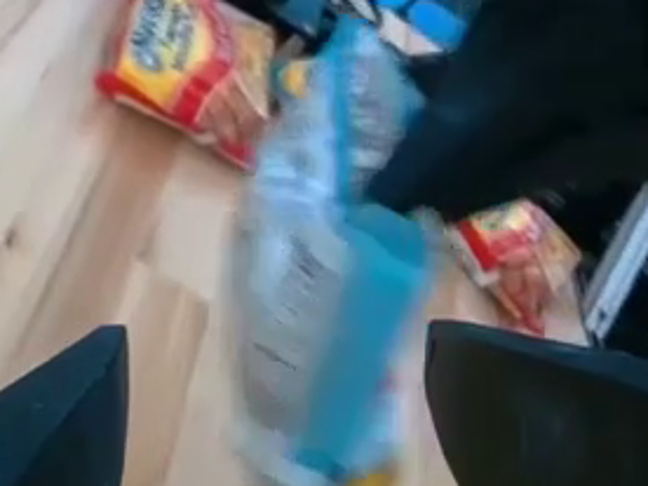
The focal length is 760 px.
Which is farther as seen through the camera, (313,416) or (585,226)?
(585,226)

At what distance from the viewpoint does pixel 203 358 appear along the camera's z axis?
1.188 feet

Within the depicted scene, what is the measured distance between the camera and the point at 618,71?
7.20 inches

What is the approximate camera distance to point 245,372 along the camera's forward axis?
0.177 metres

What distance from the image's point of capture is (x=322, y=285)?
15.9 centimetres

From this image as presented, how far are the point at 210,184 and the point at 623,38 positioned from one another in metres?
0.298

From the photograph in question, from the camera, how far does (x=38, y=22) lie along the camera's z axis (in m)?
0.427

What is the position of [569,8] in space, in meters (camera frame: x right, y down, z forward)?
(0.053, -0.052, 0.177)

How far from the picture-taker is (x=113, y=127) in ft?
1.366

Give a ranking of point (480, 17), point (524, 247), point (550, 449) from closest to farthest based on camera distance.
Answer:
point (550, 449) < point (480, 17) < point (524, 247)

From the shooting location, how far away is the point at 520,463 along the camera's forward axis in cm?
8.3

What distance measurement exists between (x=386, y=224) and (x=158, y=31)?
1.084 feet

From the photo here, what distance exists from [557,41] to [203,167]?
0.974 feet

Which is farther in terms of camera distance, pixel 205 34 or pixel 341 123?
pixel 205 34

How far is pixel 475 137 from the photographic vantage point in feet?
0.623

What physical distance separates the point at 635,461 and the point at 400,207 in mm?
129

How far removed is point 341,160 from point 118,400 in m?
0.120

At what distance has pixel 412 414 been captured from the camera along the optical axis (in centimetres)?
44.7

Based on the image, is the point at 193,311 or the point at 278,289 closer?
the point at 278,289

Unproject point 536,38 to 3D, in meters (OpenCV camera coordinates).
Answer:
(0.049, -0.048, 0.186)

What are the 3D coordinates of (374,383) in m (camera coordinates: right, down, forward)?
(0.010, 0.030, 0.166)

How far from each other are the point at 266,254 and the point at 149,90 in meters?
0.272

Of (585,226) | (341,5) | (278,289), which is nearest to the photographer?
(278,289)
